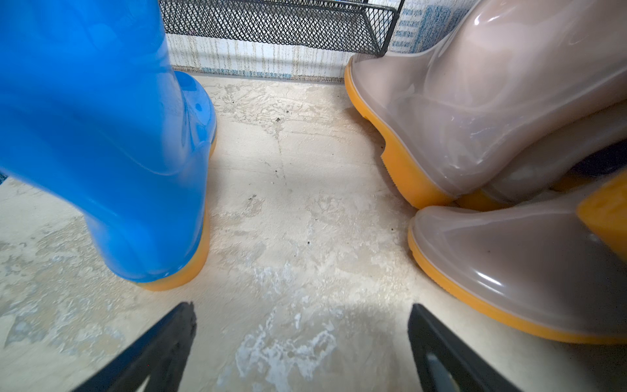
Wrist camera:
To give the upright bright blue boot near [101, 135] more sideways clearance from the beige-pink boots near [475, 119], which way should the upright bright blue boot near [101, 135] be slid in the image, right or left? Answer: Left.
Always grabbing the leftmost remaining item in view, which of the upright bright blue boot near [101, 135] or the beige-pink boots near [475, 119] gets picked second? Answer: The beige-pink boots.
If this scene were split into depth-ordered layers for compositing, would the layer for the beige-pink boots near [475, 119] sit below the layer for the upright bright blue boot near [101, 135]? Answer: Yes.
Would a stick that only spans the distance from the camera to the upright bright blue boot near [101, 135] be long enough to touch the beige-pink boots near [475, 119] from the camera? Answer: No.
